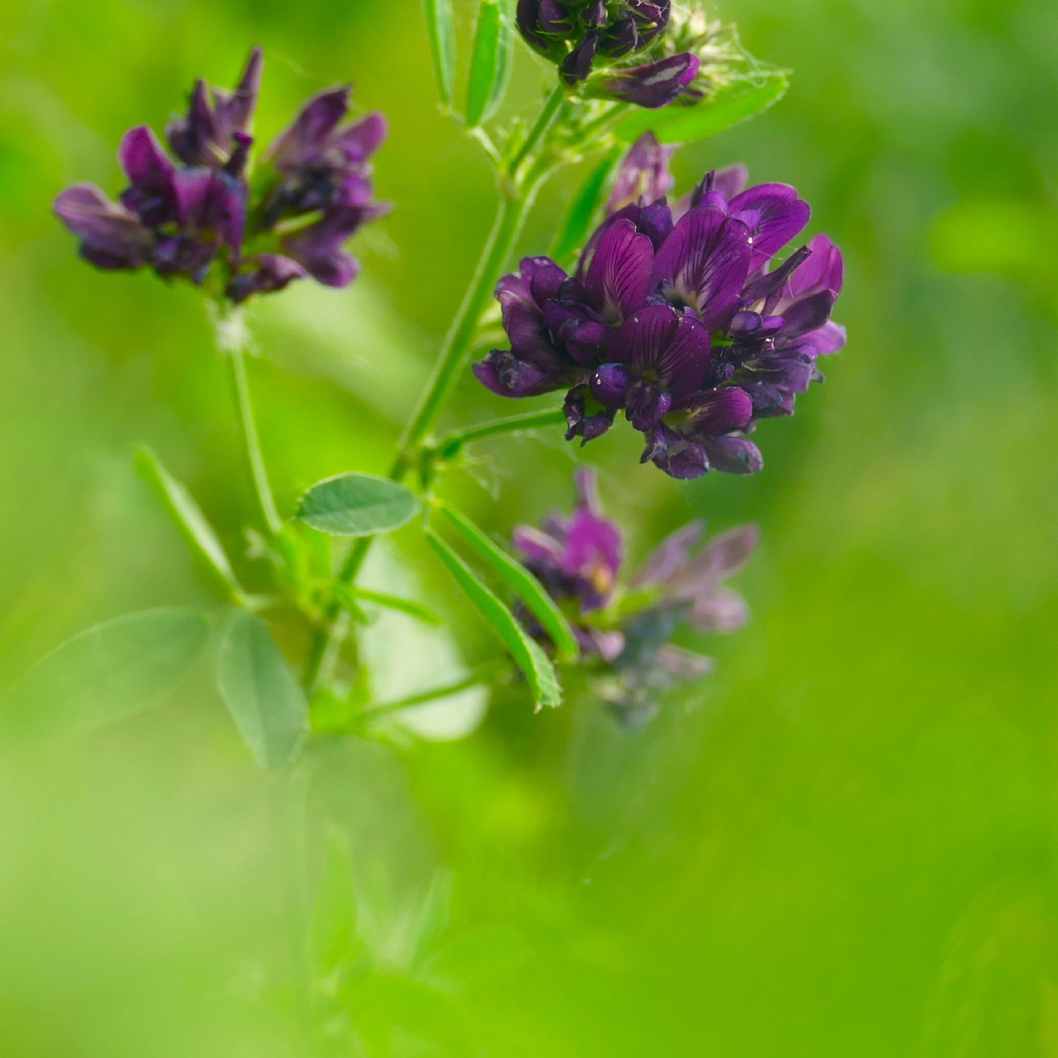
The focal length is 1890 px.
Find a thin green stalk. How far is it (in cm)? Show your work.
Pixel: (455, 340)
Endpoints: (320, 677), (558, 84)
Apparent size = √((558 - 320)² + (677 - 84)²) = 639 px
Real size ≈ 4.7 cm
Depth = focal length · real size / apparent size = 1890 · 4.7 / 639 = 13.9 cm
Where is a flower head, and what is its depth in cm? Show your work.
Pixel: (675, 317)
Endpoints: (482, 380), (842, 259)
Apparent size = √((842 - 482)² + (380 - 259)²) = 380 px
Real size ≈ 2.7 cm
Depth = focal length · real size / apparent size = 1890 · 2.7 / 380 = 13.4 cm
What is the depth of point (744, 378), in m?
0.136
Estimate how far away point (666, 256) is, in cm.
13.4
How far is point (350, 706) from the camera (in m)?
0.157
